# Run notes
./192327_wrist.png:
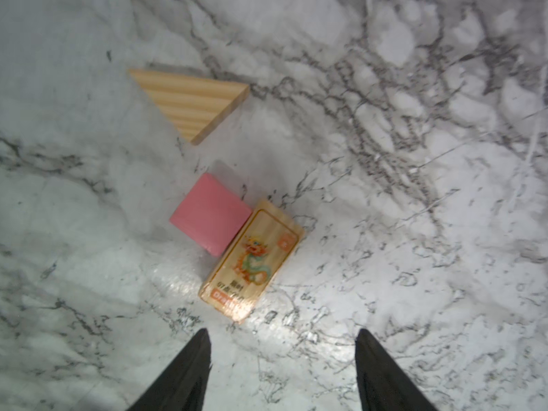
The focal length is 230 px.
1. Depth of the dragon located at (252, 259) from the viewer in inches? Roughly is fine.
About 5 inches.
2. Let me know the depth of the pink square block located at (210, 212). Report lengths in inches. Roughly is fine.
About 5 inches.
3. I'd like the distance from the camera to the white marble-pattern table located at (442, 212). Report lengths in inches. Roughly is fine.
About 6 inches.
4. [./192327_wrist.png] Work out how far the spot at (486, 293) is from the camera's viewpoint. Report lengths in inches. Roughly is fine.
About 6 inches.
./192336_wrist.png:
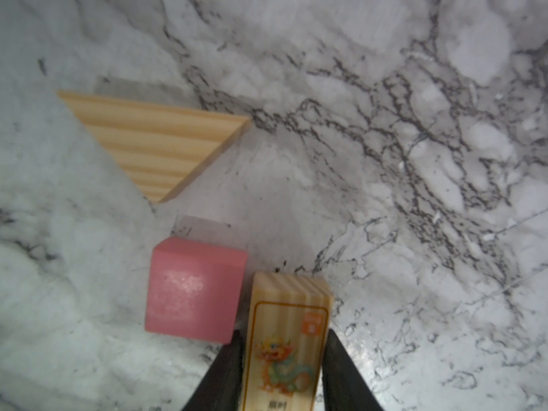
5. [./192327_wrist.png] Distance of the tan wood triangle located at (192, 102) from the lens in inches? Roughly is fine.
About 4 inches.
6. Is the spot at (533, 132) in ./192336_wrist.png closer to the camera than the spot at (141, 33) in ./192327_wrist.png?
Yes.
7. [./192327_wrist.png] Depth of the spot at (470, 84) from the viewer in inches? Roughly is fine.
About 5 inches.
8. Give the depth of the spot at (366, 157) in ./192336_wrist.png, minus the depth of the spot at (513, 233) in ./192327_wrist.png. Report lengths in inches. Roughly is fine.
-2 inches.
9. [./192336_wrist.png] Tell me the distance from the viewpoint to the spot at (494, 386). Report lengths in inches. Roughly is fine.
About 4 inches.
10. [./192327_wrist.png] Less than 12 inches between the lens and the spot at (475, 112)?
Yes.
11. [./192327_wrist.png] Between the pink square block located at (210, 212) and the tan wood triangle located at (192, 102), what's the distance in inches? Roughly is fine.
About 2 inches.
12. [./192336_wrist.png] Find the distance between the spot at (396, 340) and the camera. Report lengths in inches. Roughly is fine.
About 4 inches.
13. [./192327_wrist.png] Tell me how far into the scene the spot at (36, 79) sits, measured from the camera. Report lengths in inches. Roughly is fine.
About 5 inches.
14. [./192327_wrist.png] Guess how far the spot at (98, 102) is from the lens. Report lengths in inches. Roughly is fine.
About 5 inches.
